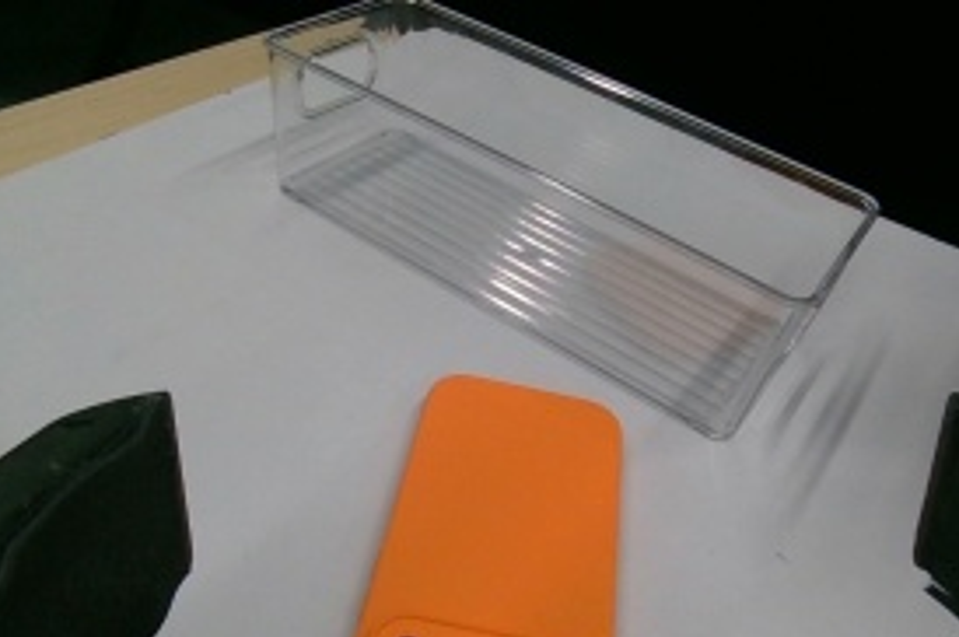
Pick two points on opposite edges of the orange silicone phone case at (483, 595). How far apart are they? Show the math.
Real size ≈ 7.4 cm
Opposite edges: (371, 573), (612, 621)
Size in the image = sqrt((612 - 371)^2 + (621 - 573)^2) = 246 px
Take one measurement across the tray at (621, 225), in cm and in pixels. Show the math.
Real size ≈ 12.3 cm
Opposite edges: (472, 300), (601, 75)
Size in the image = sqrt((601 - 472)^2 + (300 - 75)^2) = 259 px
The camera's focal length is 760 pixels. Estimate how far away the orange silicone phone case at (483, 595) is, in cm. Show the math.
Distance from the camera = focal length * real size / size in the image = 760 * 7.4 / 246 = 22.9 cm
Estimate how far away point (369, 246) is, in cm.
36.1
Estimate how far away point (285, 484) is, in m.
0.263
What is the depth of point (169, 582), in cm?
7.9
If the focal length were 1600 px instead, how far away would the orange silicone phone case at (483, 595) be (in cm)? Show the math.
Distance from the camera = focal length * real size / size in the image = 1600 * 7.4 / 246 = 48.1 cm
